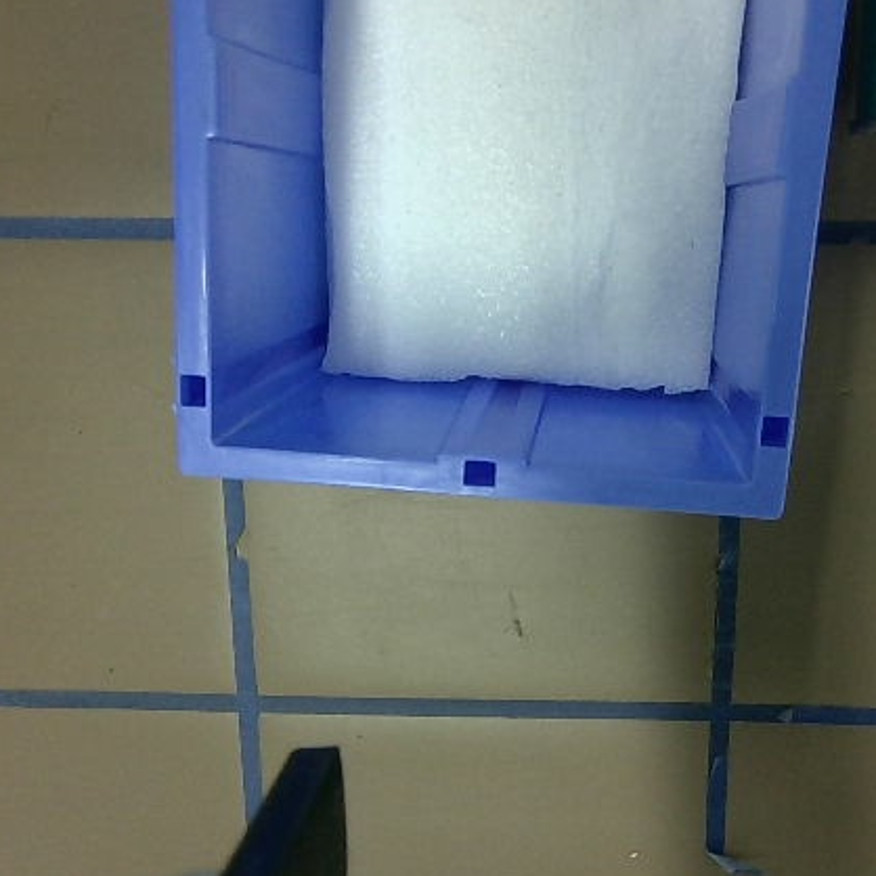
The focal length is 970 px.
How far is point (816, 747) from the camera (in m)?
0.491
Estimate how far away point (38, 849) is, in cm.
51.5
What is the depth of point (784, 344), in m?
0.309
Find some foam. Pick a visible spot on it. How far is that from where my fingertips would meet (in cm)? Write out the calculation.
Where the fingertips would meet: at (632, 769), depth ≈ 16.0 cm
Foam: at (531, 70), depth ≈ 38.3 cm
Ahead = object depth − fingertip depth = 38.3 − 16.0 = 22.3 cm
Right of the fingertips ≈ -2.2 cm
Down from the fingertips ≈ -19.6 cm
Distance = √(ahead² + right² + down²) = √(22.3² + (-2.2)² + (-19.6)²) = 29.8 cm
